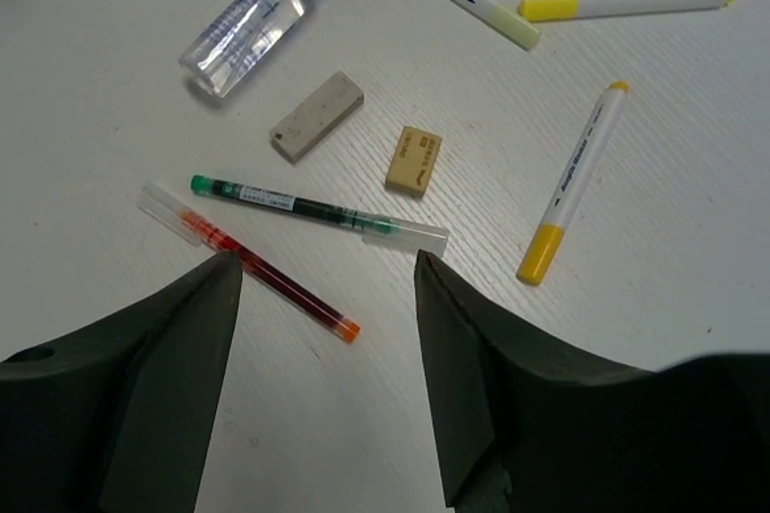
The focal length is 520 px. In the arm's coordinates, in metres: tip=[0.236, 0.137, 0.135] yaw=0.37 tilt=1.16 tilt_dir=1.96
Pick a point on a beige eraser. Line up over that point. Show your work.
Beige eraser: pixel (410, 169)
Spot straight below the gripper: (346, 303)
Error right in the picture ≈ 0.034 m
Error up in the picture ≈ 0.068 m
Picture right, in the arm's axes = (cos(yaw), sin(yaw)) = (cos(0.37), sin(0.37)) = (0.932, 0.362)
Picture up, in the arm's axes = (-sin(yaw), cos(yaw)) = (-0.362, 0.932)
Move = error right × picture right + error up × picture up = 0.034 × (0.932, 0.362) + 0.068 × (-0.362, 0.932) = (0.007, 0.076) m
New position = tip + move = (0.236, 0.137) + (0.007, 0.076) = (0.243, 0.213) m
Length of the move = √(0.007² + 0.076²) = 0.076 m
Lined up before the move (within 0.02 m)? 0.076 ≥ 0.02, so no
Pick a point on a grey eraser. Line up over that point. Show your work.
Grey eraser: pixel (331, 103)
Spot straight below the gripper: (346, 303)
Error right in the picture ≈ -0.008 m
Error up in the picture ≈ 0.107 m
Picture right, in the arm's axes = (cos(yaw), sin(yaw)) = (cos(0.37), sin(0.37)) = (0.932, 0.362)
Picture up, in the arm's axes = (-sin(yaw), cos(yaw)) = (-0.362, 0.932)
Move = error right × picture right + error up × picture up = -0.008 × (0.932, 0.362) + 0.107 × (-0.362, 0.932) = (-0.046, 0.097) m
New position = tip + move = (0.236, 0.137) + (-0.046, 0.097) = (0.190, 0.234) m
Length of the move = √((-0.046)² + 0.097²) = 0.107 m
Lined up before the move (within 0.02 m)? 0.107 ≥ 0.02, so no
